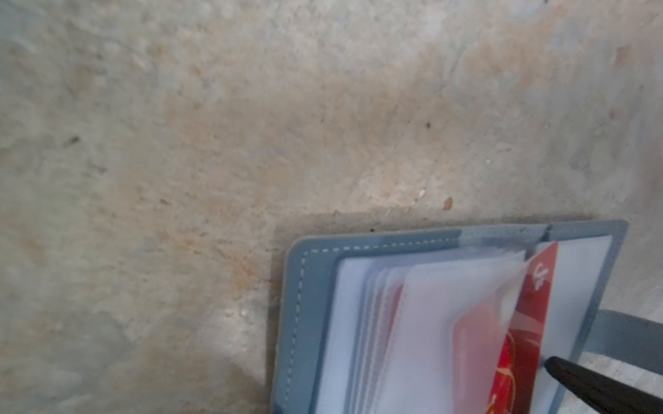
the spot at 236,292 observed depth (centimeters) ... 7.6
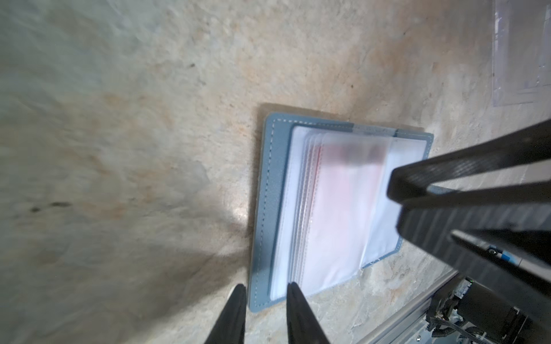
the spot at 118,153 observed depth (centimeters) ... 6.5
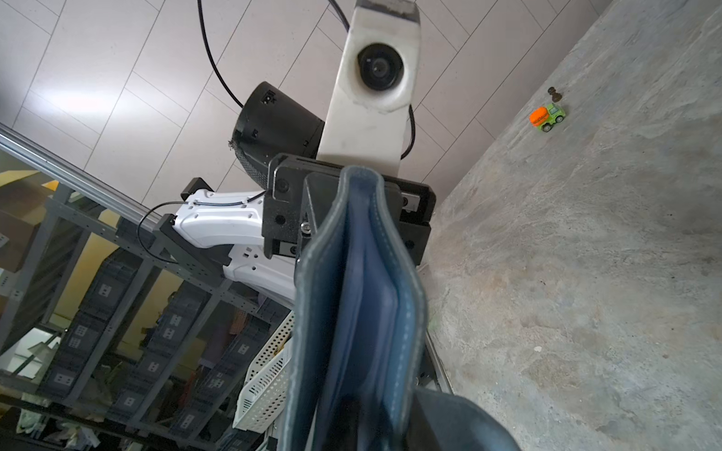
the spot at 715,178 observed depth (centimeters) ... 30.4
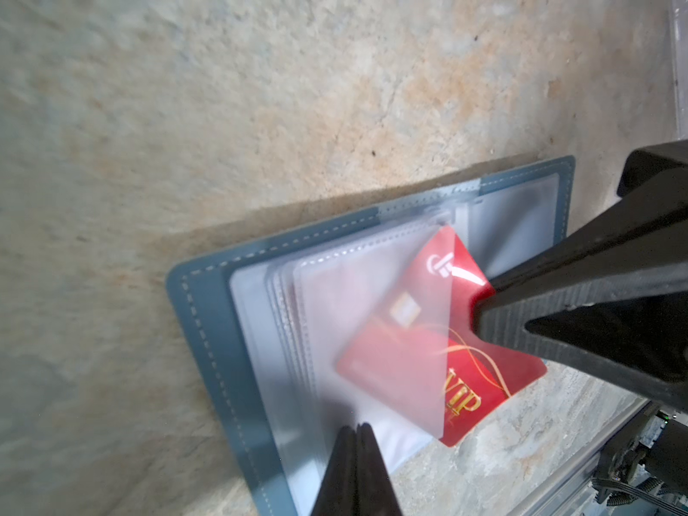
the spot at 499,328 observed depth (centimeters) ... 9.8
